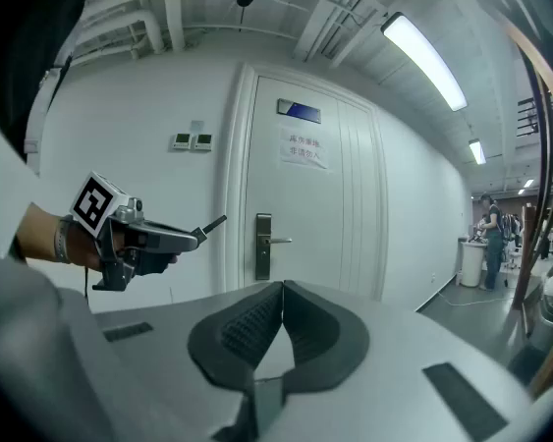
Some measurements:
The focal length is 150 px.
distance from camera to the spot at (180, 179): 63.9 centimetres
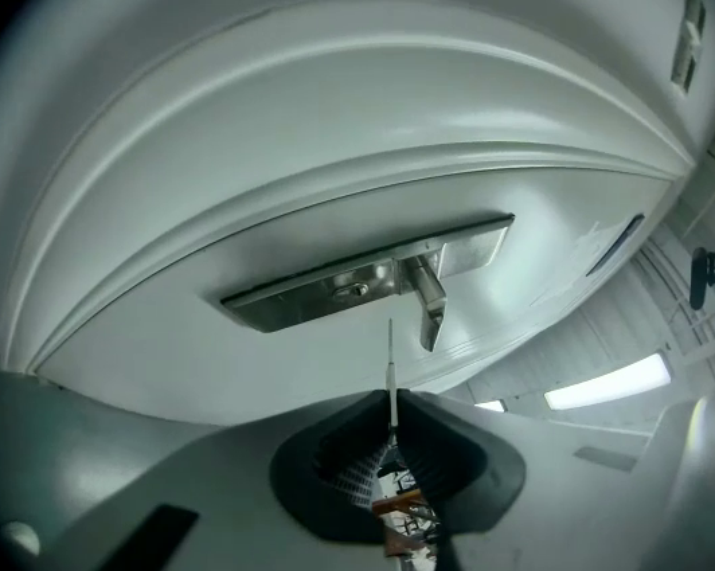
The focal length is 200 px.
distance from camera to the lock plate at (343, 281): 19.8 centimetres
